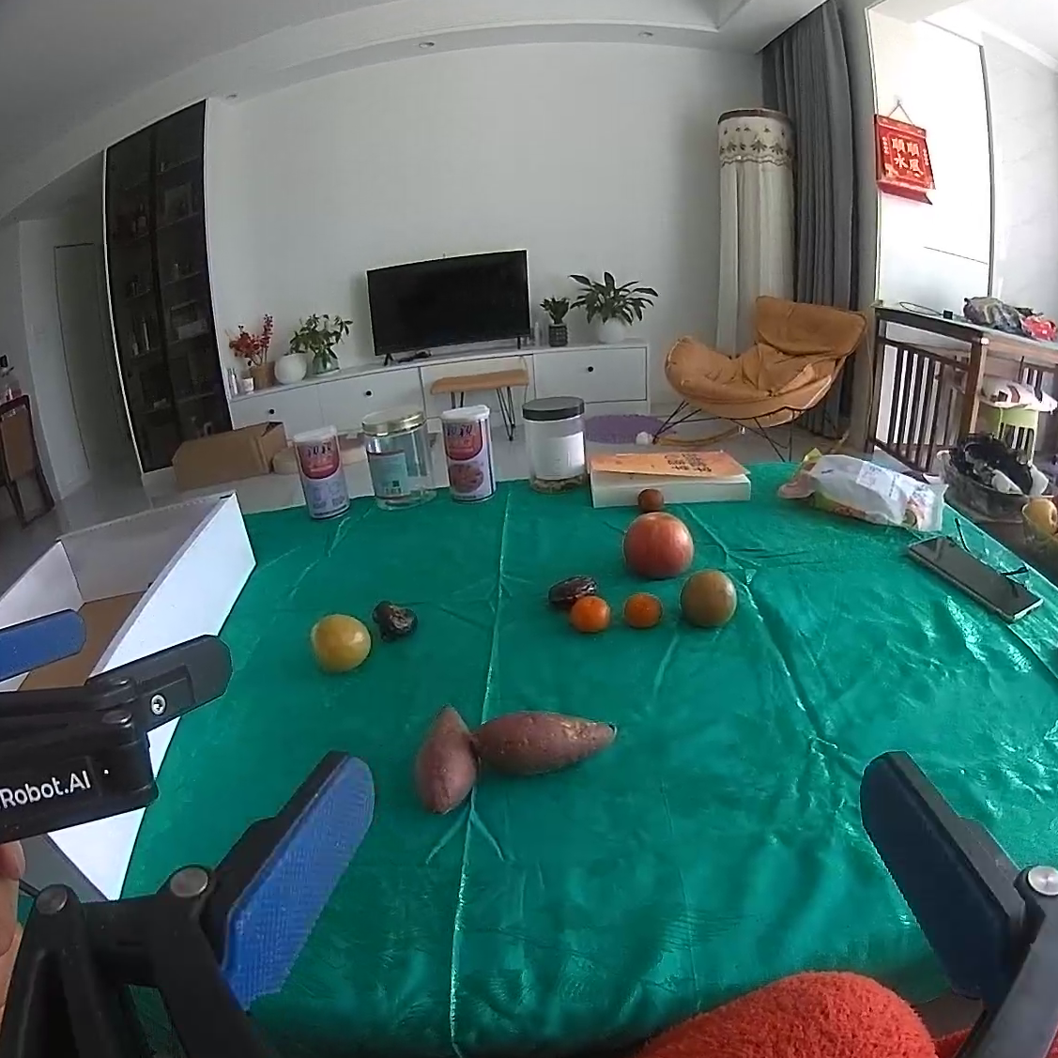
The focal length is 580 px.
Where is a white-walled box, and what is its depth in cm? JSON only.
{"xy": [132, 576], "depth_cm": 55.5}
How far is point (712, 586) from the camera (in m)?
0.48
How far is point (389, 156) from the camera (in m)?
2.26
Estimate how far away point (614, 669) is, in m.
0.45
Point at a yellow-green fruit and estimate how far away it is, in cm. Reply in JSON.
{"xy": [341, 640], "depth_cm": 43.1}
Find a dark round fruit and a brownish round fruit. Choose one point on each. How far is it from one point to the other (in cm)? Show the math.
Dark round fruit: at (581, 585), depth ≈ 51.6 cm
Brownish round fruit: at (706, 602), depth ≈ 48.2 cm
Gap in the image plane ≈ 10.7 cm
Depth gap = 51.6 - 48.2 = 3.4 cm
Straight-line distance = √(gap in the image plane² + depth gap²) = √(10.7² + 3.4²) = 11.2 cm
